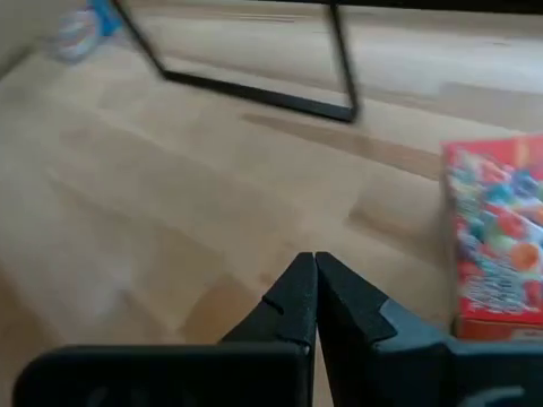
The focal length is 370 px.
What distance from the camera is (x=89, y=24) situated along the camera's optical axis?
1.388 feet

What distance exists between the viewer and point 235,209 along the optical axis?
0.718 feet

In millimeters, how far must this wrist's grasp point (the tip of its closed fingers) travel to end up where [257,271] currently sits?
86

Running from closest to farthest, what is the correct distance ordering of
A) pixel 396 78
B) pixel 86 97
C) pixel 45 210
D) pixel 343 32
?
pixel 343 32, pixel 396 78, pixel 45 210, pixel 86 97

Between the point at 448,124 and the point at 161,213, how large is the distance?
18.2 cm

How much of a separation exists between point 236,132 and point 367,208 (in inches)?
4.52

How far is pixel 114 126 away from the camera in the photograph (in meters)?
0.323

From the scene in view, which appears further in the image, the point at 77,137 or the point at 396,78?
the point at 77,137

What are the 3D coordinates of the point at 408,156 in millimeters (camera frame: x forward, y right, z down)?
(197, 75, -26)

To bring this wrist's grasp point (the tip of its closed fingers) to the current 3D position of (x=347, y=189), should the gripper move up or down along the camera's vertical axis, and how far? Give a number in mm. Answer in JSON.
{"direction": "up", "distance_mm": 26}

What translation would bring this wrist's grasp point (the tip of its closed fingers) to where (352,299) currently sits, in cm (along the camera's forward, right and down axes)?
(-3.5, 0.2, 0.1)

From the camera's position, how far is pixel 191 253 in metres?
0.212

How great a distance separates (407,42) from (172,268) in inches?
8.48

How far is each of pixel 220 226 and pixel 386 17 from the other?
0.203 meters

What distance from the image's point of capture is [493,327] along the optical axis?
10.9cm

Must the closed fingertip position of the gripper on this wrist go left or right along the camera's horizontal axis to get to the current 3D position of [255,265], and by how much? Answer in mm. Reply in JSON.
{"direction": "left", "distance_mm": 23}

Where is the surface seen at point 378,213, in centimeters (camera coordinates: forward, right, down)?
(18.4, 5.4, 0.5)

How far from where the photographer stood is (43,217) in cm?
28.2

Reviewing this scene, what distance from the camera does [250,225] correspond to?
0.684 feet

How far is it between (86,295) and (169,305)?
0.203 feet

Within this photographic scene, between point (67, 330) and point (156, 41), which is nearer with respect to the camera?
point (67, 330)

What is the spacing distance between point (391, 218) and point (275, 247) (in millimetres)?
61

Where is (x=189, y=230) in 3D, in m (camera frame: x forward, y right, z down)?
(0.224, -0.049, 0.016)

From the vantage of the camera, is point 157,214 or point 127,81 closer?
point 157,214

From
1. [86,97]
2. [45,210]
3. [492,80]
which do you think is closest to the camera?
[492,80]

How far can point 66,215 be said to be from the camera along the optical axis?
10.81 inches

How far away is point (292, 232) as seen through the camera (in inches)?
7.72
